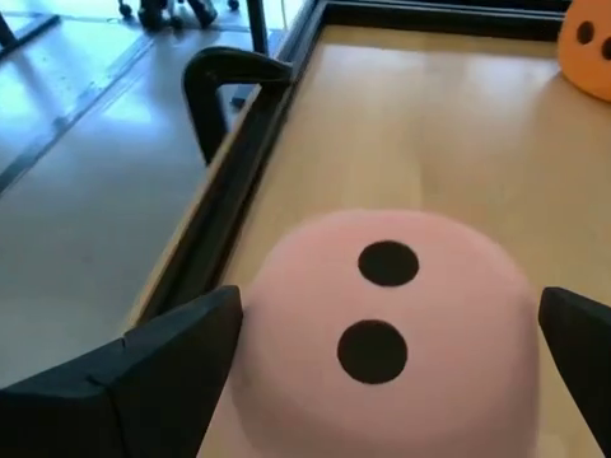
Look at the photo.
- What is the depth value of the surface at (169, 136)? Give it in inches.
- 65.9 inches
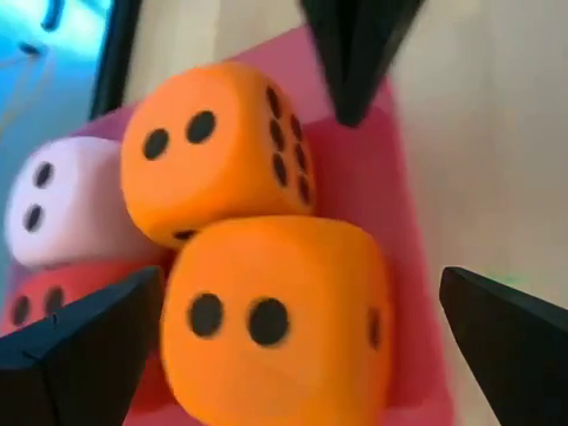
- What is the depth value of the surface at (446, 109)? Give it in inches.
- 9.3 inches
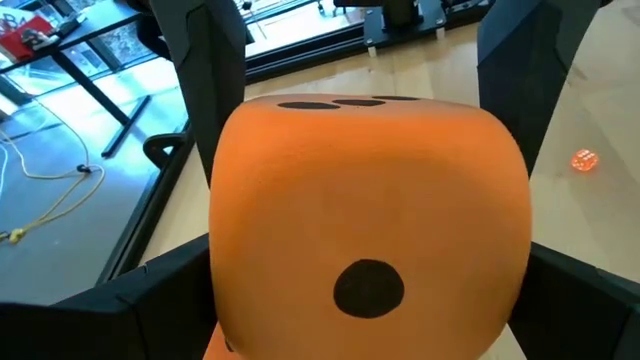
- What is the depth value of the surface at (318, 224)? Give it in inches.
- 2.6 inches
